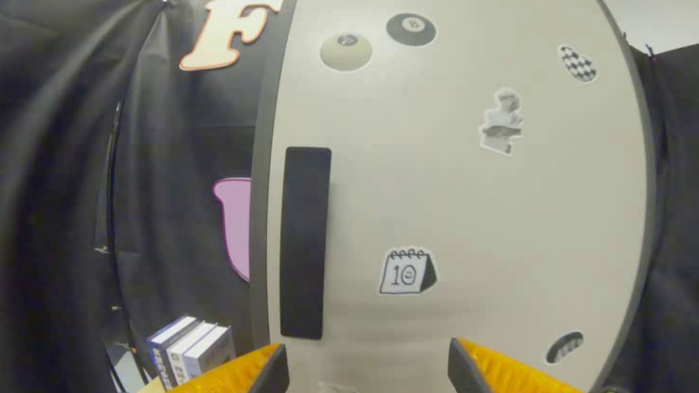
[INFO] pixel column 124, row 190 depth (from camera) (centimeters): 68.2
[INFO] estimated depth of the dark vertical handle at column 305, row 240 (centimeters): 21.0
[INFO] farther from lens, the cabinet at column 459, row 184 or pixel column 154, row 342: pixel column 154, row 342
[INFO] depth reading for pixel column 297, row 344 (centimeters): 21.7
[INFO] pixel column 323, row 155 depth (centimeters): 20.7
